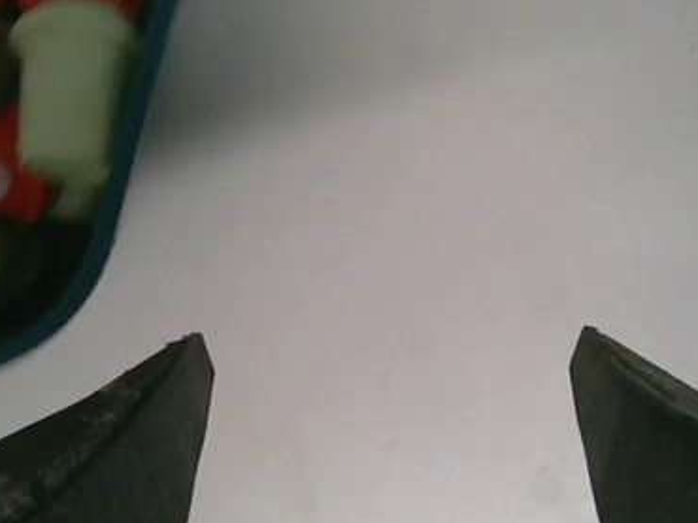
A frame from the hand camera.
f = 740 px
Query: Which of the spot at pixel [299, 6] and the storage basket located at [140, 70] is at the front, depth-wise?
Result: the storage basket located at [140, 70]
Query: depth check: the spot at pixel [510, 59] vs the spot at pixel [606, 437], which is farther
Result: the spot at pixel [510, 59]
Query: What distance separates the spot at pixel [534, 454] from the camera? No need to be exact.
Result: 273 mm
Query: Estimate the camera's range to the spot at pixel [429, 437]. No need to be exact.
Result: 269 mm
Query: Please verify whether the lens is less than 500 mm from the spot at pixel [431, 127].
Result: yes
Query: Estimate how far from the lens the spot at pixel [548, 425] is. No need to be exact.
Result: 273 mm
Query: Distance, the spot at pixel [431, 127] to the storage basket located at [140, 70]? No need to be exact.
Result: 111 mm
